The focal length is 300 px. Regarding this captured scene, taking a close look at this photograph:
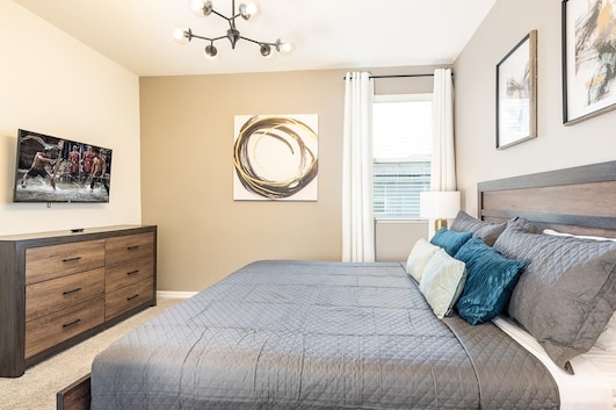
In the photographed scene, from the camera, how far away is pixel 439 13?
8.07 ft

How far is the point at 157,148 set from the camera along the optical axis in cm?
388

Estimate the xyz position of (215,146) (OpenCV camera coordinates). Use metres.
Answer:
(-1.11, -0.71, 3.77)

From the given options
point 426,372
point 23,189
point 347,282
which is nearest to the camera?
point 426,372

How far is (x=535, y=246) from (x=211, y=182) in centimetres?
335

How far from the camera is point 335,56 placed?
3.22m

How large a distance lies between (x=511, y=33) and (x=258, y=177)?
8.93 ft

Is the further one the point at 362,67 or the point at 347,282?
the point at 362,67

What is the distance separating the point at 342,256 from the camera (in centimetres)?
349

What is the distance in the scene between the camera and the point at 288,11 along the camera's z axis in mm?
2467

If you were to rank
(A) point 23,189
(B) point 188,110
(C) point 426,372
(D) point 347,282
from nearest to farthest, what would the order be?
(C) point 426,372, (D) point 347,282, (A) point 23,189, (B) point 188,110

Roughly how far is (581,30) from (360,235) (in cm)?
247

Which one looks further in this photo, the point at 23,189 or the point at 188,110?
the point at 188,110

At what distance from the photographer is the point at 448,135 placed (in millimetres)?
3247

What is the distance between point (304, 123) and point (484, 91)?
187 centimetres

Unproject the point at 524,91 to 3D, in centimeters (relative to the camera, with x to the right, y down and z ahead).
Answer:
(138, -72, 185)

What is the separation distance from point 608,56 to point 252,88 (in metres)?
3.21

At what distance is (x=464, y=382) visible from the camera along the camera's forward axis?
37.1 inches

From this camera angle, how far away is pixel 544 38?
65.4 inches

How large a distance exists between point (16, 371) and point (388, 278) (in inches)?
102

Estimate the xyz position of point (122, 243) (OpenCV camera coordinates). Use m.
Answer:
(-1.83, 0.38, 3.14)

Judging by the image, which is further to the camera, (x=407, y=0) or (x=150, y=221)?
(x=150, y=221)

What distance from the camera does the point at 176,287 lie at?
386 centimetres
